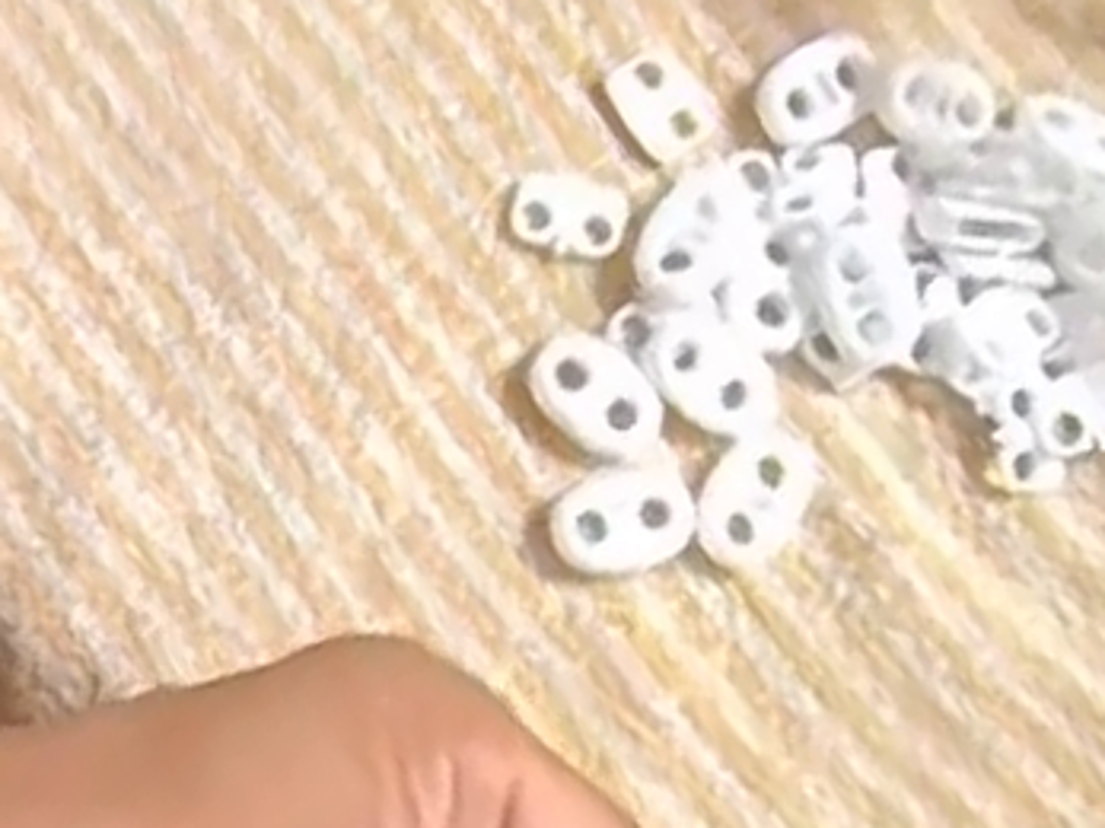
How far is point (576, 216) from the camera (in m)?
0.314
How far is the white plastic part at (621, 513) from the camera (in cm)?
30.4
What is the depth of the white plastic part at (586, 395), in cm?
30.7
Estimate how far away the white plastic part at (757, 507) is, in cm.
30.6
